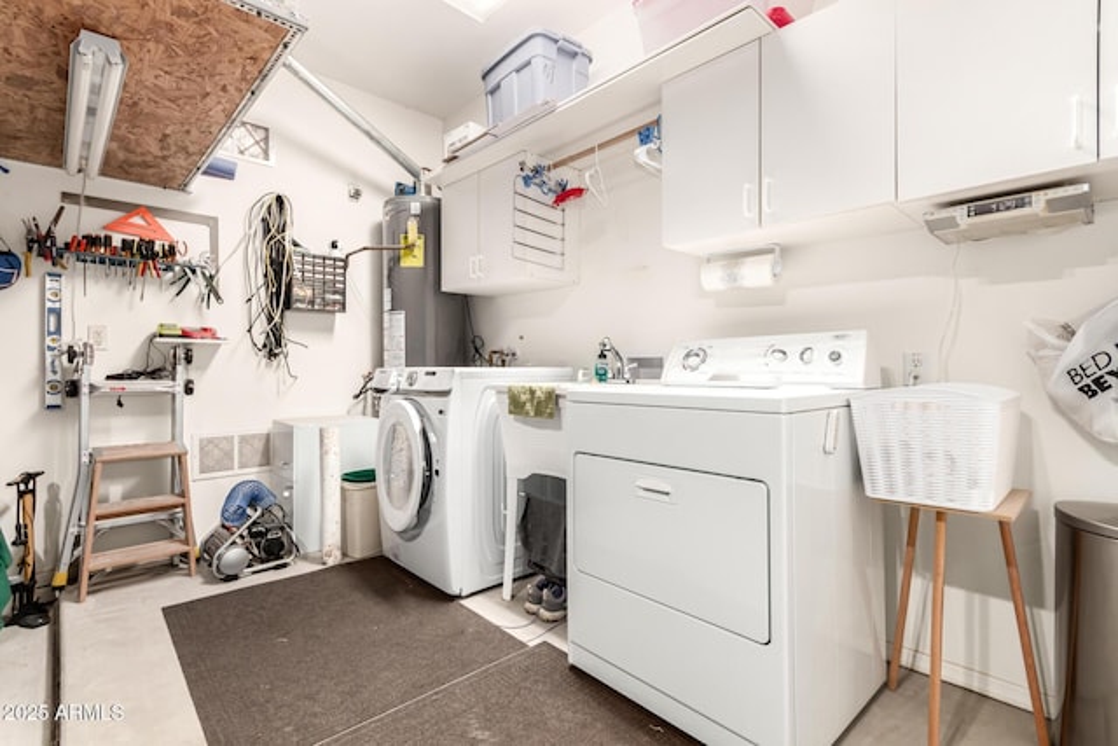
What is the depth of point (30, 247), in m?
2.725
